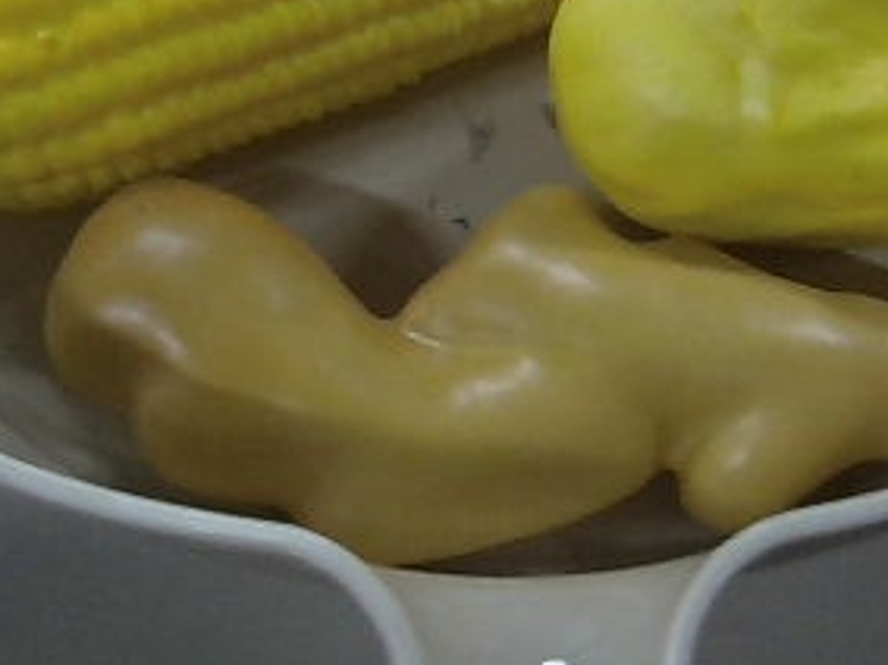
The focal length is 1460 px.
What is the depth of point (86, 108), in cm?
20.1
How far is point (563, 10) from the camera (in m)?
0.20
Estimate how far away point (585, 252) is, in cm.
18.9
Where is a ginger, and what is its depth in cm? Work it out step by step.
Pixel: (575, 362)
Edges: (525, 533), (531, 192)
Size in pixels = √((531 − 525)² + (533 − 192)²) = 341 px
Real size ≈ 4.6 cm
Distance from the camera = focal length × real size ÷ size in pixels = 1460 × 4.6 ÷ 341 = 19.7 cm
